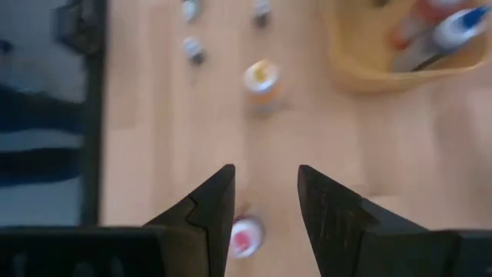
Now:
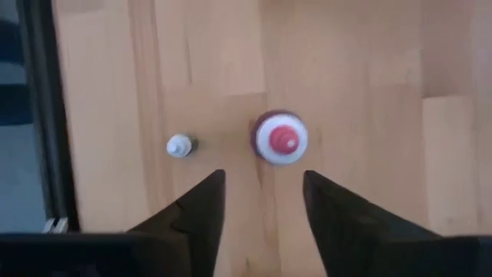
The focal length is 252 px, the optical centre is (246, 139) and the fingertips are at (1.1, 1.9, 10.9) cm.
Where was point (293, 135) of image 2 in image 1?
[245, 239]
